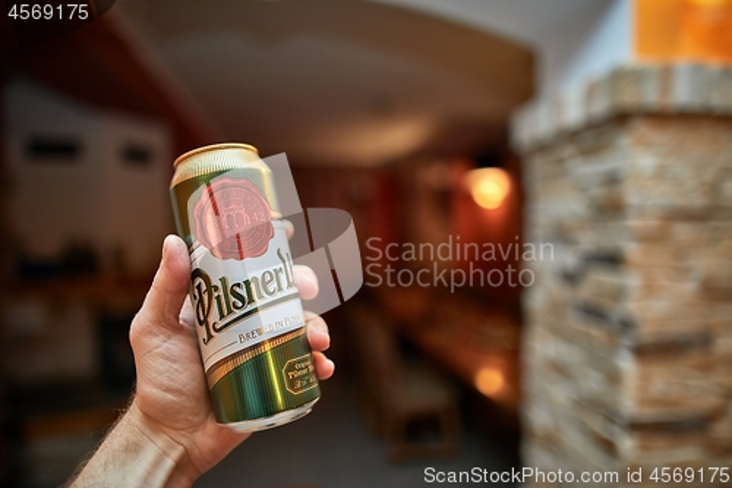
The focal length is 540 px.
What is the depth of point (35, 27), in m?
0.377
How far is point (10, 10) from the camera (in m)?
0.367
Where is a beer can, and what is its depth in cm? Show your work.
Location: (243, 287)
Edges: (214, 147), (270, 425)
Size in pixels = sqrt((270 - 214)**2 + (425 - 147)**2) = 284 px
Actual size ~ 16.6 cm
Depth = focal length * actual size / size in pixels = 540 * 16.6 / 284 = 31.6 cm
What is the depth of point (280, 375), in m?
0.318
